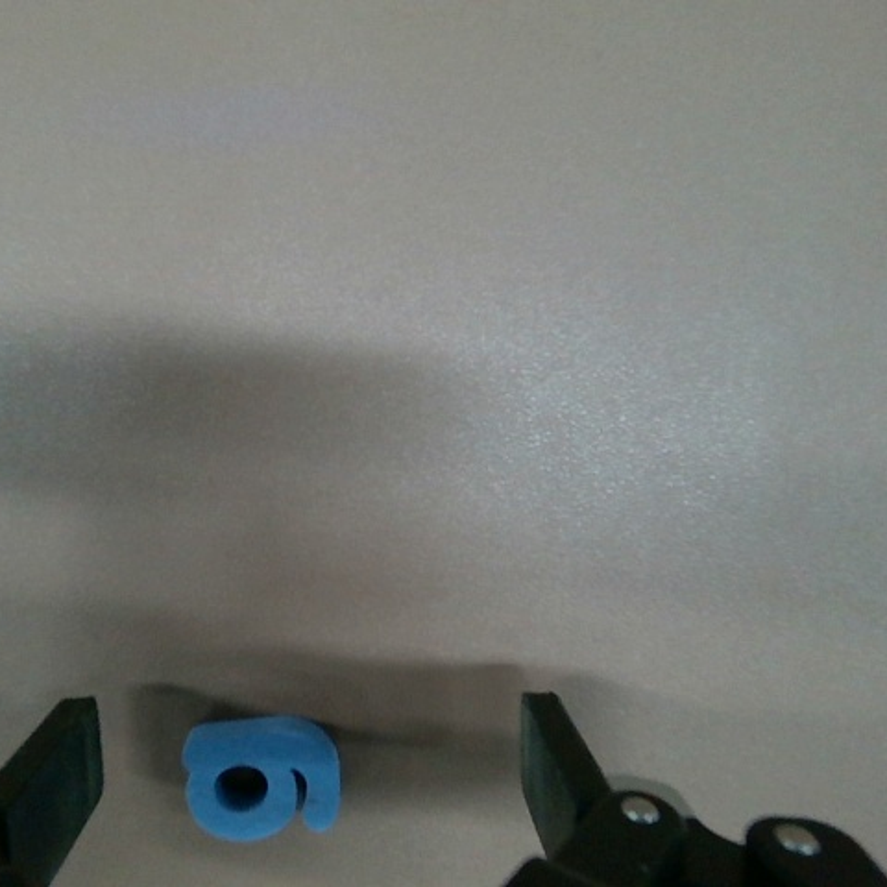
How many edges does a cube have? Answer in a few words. Twelve edges
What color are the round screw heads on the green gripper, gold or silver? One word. Silver
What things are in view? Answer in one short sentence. A small blue letter-shaped piece lies on a plain greyish surface between two dark gripper fingers.
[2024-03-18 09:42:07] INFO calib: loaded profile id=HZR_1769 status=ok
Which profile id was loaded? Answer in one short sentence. The loaded profile id was HZR_1769.
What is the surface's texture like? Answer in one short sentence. It looks finely grained, with a speckled sheen where light reflects.
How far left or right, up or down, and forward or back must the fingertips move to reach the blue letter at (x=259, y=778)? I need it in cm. Left 1.1 cm / down 1.3 cm / back 0.8 cm.
